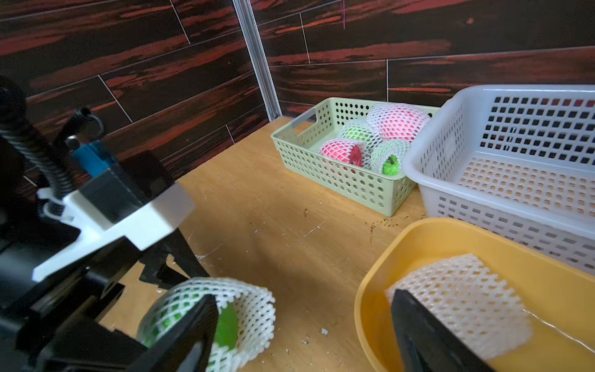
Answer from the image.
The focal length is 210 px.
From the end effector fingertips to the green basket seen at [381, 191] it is 24.3 centimeters.
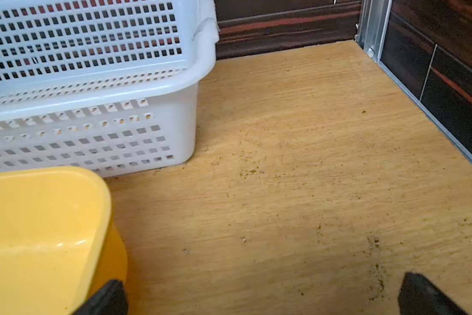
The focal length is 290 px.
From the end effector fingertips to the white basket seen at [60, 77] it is 42.2 centimeters.
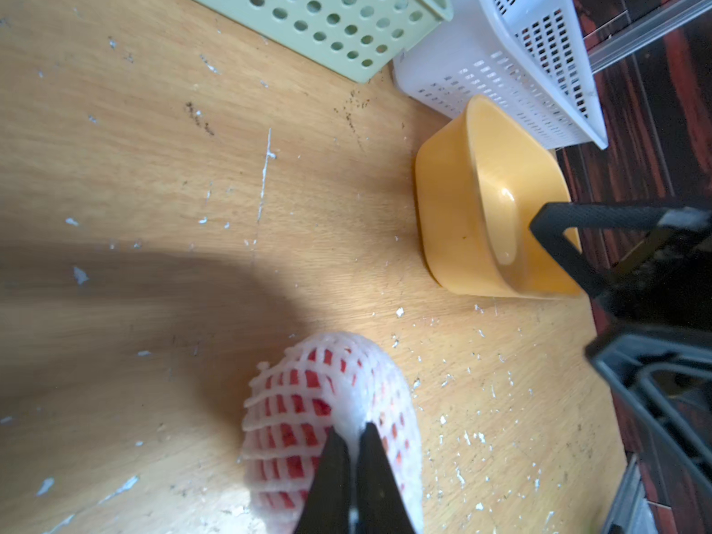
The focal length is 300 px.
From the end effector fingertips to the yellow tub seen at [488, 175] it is 34.9 centimeters.
